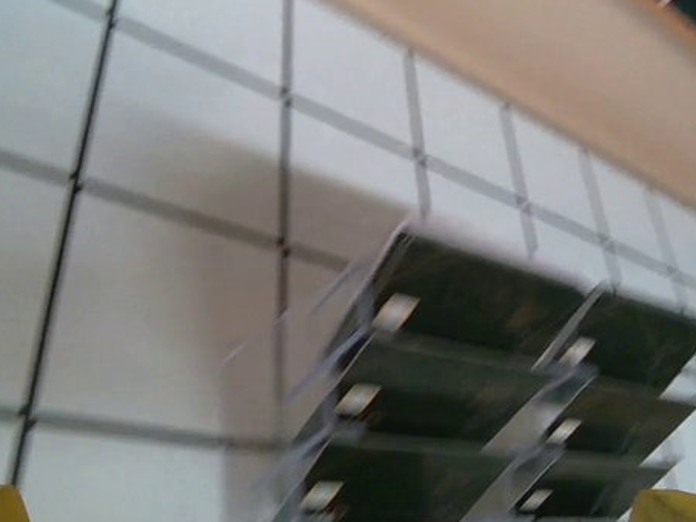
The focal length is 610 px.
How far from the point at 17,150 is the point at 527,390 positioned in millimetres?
220

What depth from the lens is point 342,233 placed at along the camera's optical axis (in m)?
0.329

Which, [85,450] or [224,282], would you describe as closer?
[85,450]

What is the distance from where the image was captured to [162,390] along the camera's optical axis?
231 mm

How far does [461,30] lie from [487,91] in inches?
2.02

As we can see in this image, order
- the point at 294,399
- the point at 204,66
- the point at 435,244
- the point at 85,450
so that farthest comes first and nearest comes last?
the point at 204,66 → the point at 294,399 → the point at 85,450 → the point at 435,244

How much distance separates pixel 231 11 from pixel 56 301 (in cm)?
21.1

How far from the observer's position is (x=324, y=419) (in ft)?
0.614

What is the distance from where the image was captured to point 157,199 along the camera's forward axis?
0.883 feet

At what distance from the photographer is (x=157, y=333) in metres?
0.241

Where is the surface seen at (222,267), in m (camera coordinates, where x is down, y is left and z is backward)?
(0.003, 0.057, -0.274)

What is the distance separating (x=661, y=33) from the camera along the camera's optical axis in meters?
0.502

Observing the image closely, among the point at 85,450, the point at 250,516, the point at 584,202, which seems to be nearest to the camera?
the point at 85,450

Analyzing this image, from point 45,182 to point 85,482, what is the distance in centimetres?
12.0

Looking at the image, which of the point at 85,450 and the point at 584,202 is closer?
the point at 85,450

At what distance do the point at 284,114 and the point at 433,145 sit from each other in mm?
119

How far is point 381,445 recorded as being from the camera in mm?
194

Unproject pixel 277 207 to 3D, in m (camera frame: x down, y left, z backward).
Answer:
(-0.027, 0.036, -0.310)

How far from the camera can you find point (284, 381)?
0.870 ft

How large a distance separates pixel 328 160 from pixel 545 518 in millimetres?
212

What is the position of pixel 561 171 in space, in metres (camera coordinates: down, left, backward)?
(-0.073, -0.174, -0.511)

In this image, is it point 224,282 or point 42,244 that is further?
point 224,282

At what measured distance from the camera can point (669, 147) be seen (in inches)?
24.14
